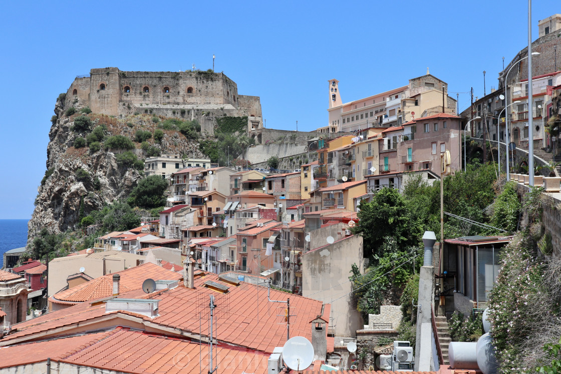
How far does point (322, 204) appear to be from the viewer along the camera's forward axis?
3953 centimetres

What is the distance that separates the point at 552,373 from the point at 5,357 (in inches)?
406

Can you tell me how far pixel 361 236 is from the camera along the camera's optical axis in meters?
27.2

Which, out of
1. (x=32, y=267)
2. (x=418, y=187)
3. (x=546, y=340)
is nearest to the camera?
(x=546, y=340)

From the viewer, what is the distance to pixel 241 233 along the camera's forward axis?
3950cm

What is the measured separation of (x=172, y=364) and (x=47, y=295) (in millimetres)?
21639

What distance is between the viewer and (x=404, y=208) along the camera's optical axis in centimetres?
2677

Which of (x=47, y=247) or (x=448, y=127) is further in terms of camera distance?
(x=47, y=247)

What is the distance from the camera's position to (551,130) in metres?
31.2

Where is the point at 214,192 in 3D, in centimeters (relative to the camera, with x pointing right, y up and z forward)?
(-680, -56, 5772)

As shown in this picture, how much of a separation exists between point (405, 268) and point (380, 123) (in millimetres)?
35071

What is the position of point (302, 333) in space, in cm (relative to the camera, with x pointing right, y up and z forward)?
(59, -399, 1531)

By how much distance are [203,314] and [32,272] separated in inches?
1429

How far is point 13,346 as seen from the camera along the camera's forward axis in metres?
12.9

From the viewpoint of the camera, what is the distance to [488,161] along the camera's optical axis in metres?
35.8

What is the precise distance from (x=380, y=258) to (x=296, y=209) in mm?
19178

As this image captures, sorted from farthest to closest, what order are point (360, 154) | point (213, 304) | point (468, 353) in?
point (360, 154) > point (213, 304) > point (468, 353)

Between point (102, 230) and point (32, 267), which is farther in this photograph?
point (102, 230)

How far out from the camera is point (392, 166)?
39.6 meters

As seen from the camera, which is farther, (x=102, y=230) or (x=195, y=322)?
(x=102, y=230)

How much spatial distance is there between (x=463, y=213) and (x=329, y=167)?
2487 cm

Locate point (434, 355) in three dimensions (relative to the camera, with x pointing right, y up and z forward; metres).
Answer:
(3.06, -3.35, 11.20)

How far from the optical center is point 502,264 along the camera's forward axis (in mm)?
12141
